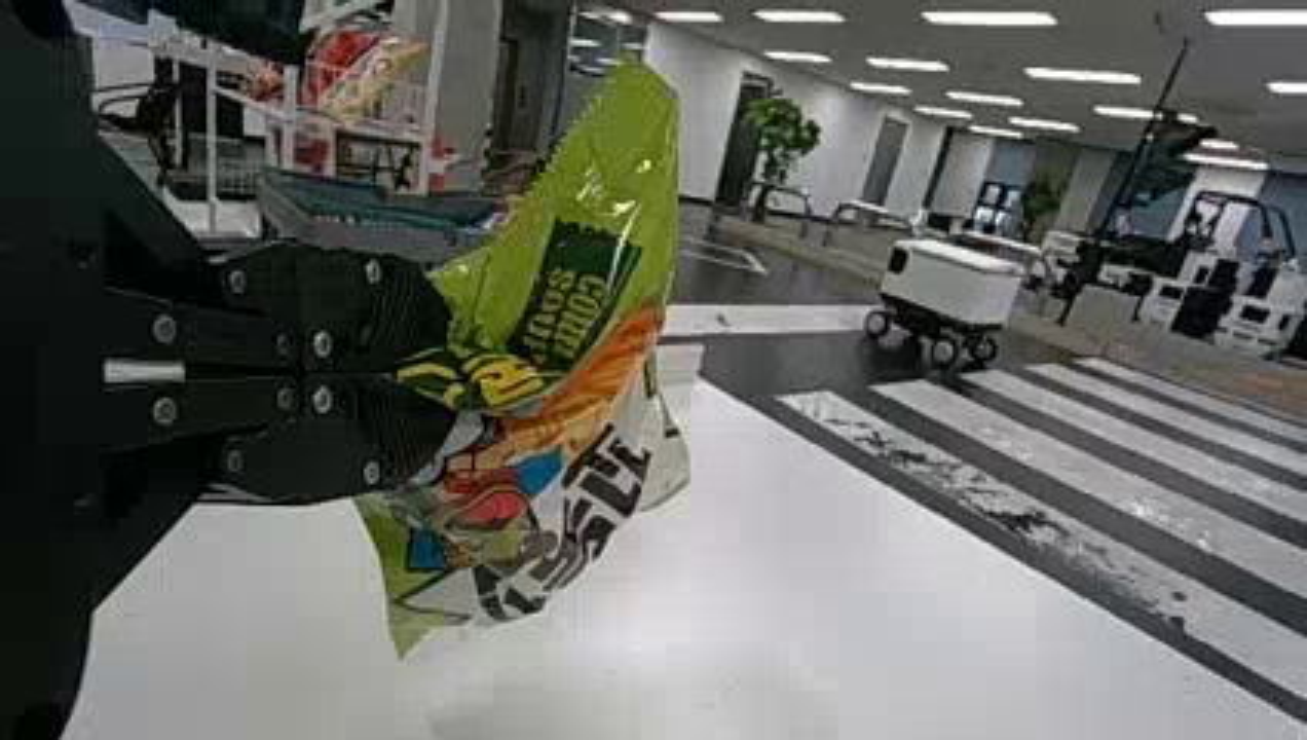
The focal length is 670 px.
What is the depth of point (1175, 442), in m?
3.73
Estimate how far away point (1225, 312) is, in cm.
717.4
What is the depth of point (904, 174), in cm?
1131.8
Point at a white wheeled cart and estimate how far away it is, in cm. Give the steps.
Location: (950, 288)
Edges: (884, 282), (1003, 324)
Size in pixels = √((1003 - 884)² + (324 - 282)²) = 126 px
Physical size ≈ 78.3 cm
Depth = focal length × physical size / size in pixels = 670 × 78.3 / 126 = 416.4 cm
